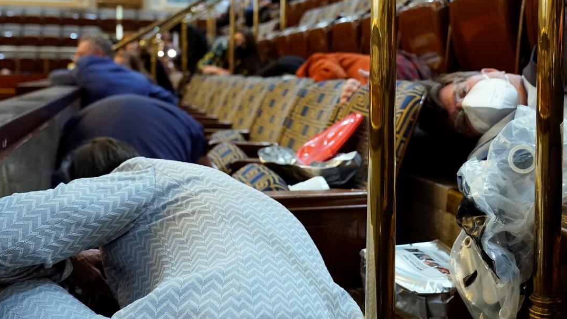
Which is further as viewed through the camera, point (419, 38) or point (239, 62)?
point (239, 62)

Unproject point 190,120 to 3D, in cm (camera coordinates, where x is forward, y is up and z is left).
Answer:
(267, 15, 35)

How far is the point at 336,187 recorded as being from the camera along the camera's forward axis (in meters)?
1.65

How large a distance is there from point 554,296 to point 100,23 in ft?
30.5

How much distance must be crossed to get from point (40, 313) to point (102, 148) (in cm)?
55

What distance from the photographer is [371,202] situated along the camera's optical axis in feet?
2.72

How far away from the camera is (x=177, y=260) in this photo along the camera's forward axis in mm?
932

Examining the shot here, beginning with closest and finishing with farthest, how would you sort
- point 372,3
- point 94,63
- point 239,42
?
point 372,3, point 94,63, point 239,42

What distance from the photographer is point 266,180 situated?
1645 mm

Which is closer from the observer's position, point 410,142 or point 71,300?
point 71,300

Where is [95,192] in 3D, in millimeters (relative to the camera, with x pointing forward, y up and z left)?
(979, -44, 254)

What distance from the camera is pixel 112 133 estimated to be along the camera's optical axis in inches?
93.4

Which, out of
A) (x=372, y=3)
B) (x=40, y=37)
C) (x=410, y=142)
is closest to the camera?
(x=372, y=3)

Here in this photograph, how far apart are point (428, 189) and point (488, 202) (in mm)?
430

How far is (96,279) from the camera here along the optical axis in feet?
3.81

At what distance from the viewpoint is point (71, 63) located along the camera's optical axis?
23.5 ft

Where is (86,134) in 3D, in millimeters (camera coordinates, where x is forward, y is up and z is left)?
(2393, 85, 648)

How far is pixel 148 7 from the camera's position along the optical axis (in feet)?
37.1

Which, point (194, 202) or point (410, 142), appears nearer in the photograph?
point (194, 202)

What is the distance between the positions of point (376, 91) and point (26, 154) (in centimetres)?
121

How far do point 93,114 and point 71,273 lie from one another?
1440 millimetres

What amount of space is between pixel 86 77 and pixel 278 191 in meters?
2.31

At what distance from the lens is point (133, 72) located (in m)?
3.57
